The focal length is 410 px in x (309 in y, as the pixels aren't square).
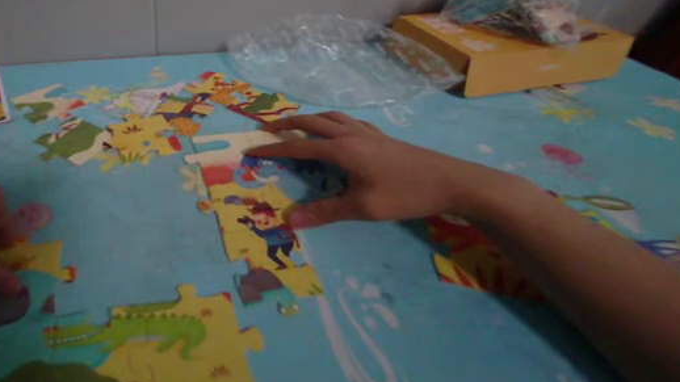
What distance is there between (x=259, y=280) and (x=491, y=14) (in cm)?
45.3

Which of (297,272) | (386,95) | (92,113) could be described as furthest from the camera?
(386,95)

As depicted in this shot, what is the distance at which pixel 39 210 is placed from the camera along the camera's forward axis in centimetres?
27.0

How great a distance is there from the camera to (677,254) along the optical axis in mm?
409

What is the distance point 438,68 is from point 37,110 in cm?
41.1

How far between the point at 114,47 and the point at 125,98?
10.8 centimetres

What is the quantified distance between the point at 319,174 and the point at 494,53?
0.884 feet

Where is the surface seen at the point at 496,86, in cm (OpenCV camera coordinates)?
(16.7, -15.0, 50.0)

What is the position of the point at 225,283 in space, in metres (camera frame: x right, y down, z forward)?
(-0.071, 0.075, 0.284)

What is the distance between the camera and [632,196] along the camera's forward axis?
438mm

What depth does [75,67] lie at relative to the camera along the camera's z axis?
1.249 feet

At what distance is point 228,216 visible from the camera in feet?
1.031

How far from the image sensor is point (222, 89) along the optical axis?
0.404 meters

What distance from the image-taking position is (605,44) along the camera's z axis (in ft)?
1.734

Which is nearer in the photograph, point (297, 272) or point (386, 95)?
point (297, 272)

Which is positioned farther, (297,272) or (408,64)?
(408,64)

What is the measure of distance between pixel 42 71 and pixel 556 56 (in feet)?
1.863

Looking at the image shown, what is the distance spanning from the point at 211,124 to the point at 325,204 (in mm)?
143

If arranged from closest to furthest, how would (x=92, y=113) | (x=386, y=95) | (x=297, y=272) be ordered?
(x=297, y=272), (x=92, y=113), (x=386, y=95)

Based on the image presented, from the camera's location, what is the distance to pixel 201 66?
1.414ft

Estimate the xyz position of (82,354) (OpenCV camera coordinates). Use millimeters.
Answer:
(-137, 117, 236)

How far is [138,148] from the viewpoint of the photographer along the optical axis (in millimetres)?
327
